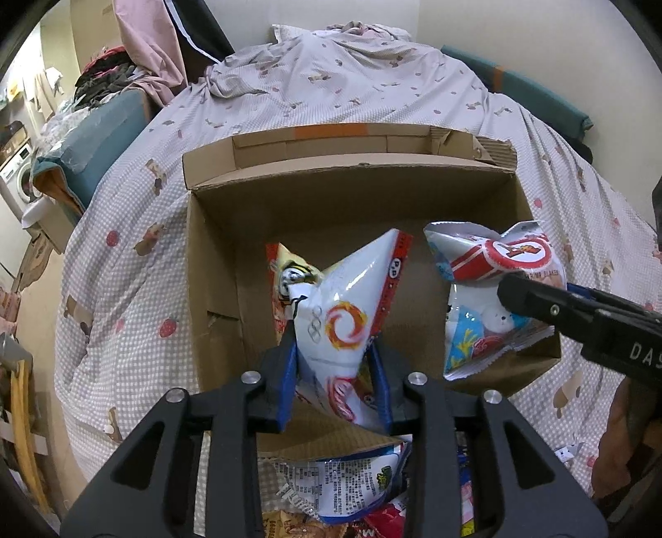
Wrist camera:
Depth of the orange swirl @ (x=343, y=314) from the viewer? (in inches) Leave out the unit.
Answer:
3.4
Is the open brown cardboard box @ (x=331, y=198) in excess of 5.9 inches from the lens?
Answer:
Yes.
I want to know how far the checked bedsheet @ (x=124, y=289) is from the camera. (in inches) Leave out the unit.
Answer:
10.0
